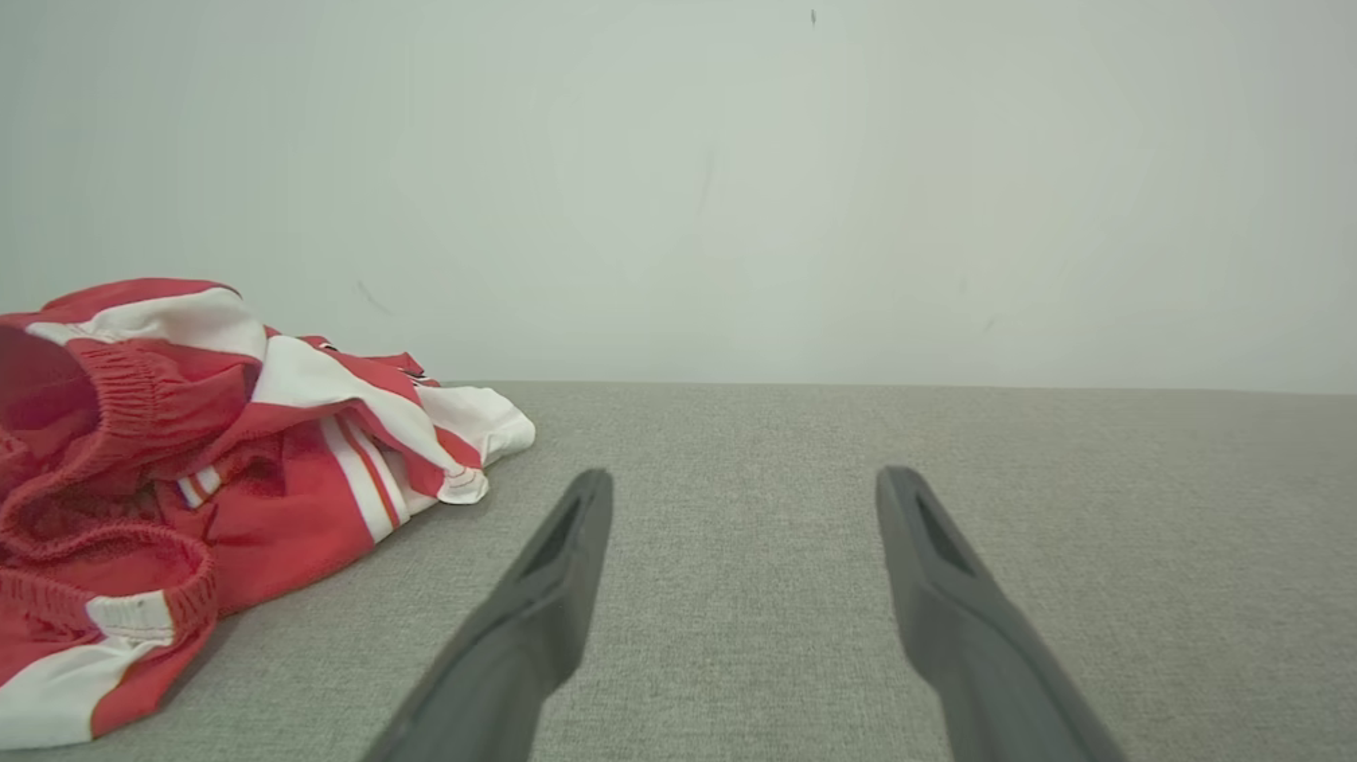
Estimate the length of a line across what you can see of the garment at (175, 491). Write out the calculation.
Actual span ≈ 14.2 cm
Opposite edges: (52, 302), (249, 605)
Span in pixels = √((249 − 52)² + (605 − 302)²) = 361 px
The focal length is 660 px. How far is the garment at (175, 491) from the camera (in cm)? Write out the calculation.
Depth = focal length × actual span ÷ span in pixels = 660 × 14.2 ÷ 361 = 26.0 cm
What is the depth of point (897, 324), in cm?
64.1
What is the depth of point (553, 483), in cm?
35.6
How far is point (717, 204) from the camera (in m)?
0.588
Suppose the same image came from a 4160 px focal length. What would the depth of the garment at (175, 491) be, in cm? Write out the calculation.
Depth = focal length × actual span ÷ span in pixels = 4160 × 14.2 ÷ 361 = 163.6 cm
